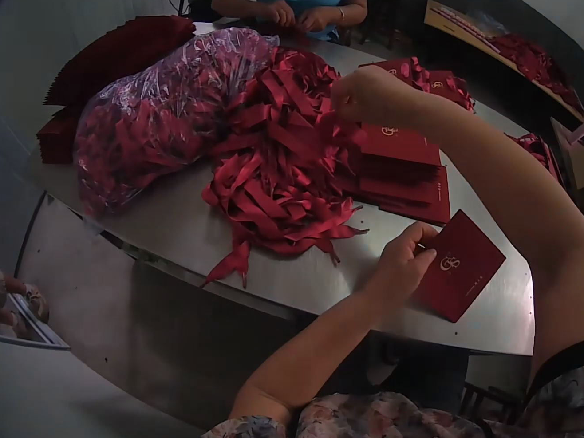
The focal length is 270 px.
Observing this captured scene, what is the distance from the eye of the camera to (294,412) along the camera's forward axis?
31.2 cm

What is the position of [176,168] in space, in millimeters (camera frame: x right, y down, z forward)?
(-209, -89, 450)

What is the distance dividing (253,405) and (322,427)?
0.10 metres

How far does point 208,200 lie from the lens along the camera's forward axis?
404 mm

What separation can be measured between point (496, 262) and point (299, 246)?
317 millimetres

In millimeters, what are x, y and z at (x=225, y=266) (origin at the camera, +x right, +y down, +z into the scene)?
(-98, 67, 389)

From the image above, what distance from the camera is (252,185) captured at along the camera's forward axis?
0.40 metres

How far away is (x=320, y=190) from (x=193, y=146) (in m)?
0.23

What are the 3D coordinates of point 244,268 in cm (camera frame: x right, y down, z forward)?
(-7.1, 7.1, 39.4)

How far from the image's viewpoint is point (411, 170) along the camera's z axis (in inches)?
16.23

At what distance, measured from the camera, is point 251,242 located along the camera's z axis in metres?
0.41

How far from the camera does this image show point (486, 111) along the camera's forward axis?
595mm

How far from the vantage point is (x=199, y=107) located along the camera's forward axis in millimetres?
416

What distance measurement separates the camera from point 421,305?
379 mm

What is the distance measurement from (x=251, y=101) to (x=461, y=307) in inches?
19.29

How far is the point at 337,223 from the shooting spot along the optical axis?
429 mm
